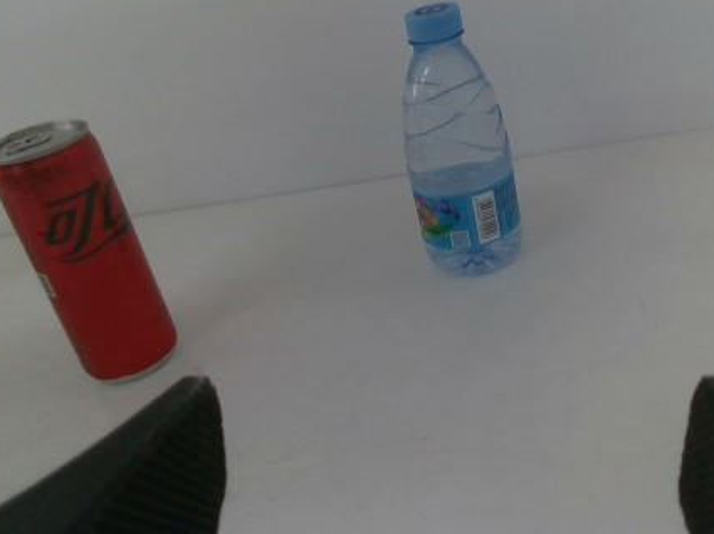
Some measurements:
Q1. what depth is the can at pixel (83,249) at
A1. I'd say 0.411 metres.

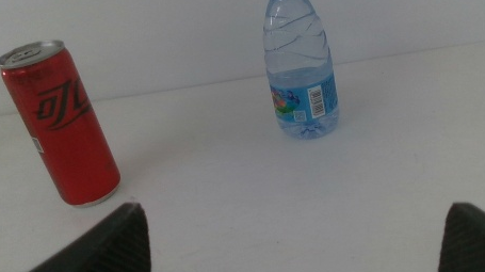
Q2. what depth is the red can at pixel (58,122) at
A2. I'd say 0.410 metres.

